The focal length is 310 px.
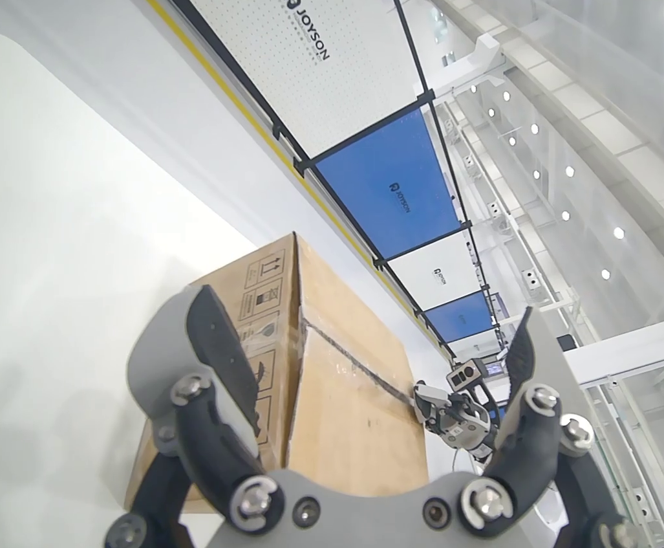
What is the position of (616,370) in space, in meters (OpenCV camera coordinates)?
(4.440, 1.499, 4.108)

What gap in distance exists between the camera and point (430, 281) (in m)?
3.79

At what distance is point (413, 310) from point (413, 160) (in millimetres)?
2293

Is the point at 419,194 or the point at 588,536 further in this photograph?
the point at 419,194

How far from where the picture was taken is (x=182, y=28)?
6.011 feet

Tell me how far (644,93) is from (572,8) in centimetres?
191.3

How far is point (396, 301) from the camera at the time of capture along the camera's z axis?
3732 mm

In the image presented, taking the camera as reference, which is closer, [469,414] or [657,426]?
[469,414]

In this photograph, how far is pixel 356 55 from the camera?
6.562 ft

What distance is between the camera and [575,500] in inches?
2.35

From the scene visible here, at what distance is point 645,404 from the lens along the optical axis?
4.73 m

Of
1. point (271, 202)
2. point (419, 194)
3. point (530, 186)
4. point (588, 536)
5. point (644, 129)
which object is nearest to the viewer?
point (588, 536)

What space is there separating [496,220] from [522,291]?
161.4cm

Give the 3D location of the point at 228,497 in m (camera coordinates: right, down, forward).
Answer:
(-0.022, 0.047, 0.063)

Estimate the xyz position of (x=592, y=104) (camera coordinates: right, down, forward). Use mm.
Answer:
(4262, -2840, 4570)

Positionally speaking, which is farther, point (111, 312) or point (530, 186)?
point (530, 186)

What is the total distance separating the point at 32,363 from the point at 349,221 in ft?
9.53

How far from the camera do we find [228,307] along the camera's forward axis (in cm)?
31.9

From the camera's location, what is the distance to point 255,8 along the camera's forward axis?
182.2 cm

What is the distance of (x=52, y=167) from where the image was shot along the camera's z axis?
31.5 centimetres

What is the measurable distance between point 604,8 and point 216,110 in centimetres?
579.3

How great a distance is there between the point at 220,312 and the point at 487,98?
8.66 metres

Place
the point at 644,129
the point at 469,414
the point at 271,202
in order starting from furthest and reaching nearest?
1. the point at 644,129
2. the point at 271,202
3. the point at 469,414
